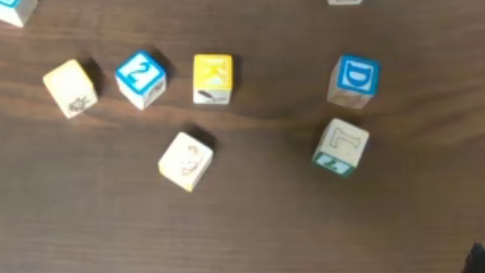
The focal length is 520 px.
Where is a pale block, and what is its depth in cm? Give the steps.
Position in the image: (67, 82)
Opposite edges: (58, 67), (84, 109)
Span in the image = √((84 − 58)² + (109 − 67)²) = 49 px
Actual span ≈ 3.9 cm
Distance from the camera = focal length × actual span / span in the image = 520 × 3.9 / 49 = 41.4 cm
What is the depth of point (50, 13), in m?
0.46
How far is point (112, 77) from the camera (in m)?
0.44
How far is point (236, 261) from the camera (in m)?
0.40
